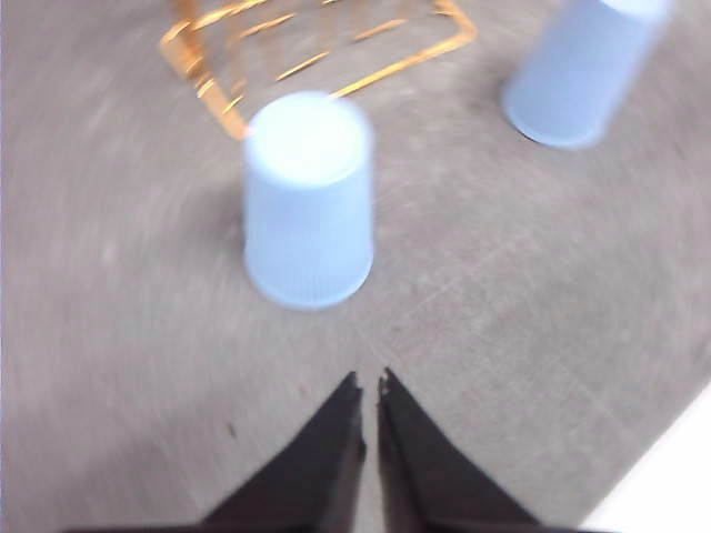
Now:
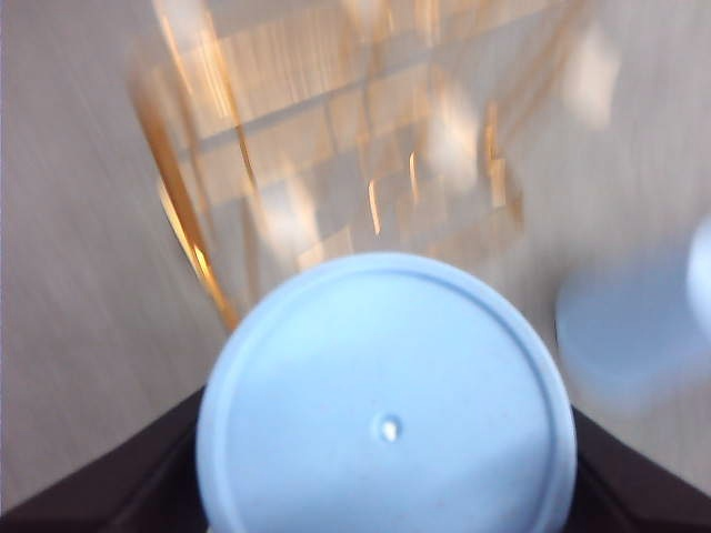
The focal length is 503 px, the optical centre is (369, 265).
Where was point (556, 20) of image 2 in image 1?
out of view
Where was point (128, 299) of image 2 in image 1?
[127, 101]
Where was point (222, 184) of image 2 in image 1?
[198, 21]
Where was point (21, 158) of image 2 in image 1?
[32, 18]
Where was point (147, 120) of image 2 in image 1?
out of view
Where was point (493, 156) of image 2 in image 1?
out of view
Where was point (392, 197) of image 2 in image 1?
[345, 20]
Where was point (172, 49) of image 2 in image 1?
out of view
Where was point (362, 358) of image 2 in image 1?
out of view
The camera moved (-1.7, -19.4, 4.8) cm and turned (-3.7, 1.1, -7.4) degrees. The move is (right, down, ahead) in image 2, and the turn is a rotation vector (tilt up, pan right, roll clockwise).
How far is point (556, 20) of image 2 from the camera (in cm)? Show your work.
Same point in image 1: out of view, so can't triangulate
Depth by eye ≈ 48.5 cm
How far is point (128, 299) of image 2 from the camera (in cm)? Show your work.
Same point in image 1: (127, 101)
Lens distortion: small
Without the rotation = (127, 101) rotated by (3.7, -1.1, 7.4) degrees = (135, 31)
Disparity in y = 31 − 299 = -268 px
Pixels from centre = 31 − 265 = -234 px
Depth = (focal length × move down − pixels from centre × move ahead) ÷ disparity = (503 × (-19.4) − (-234) × 4.8) ÷ (-268) = (-9758.2 − (-1123.2)) ÷ (-268) = -8635 ÷ (-268) = 32.2 cm
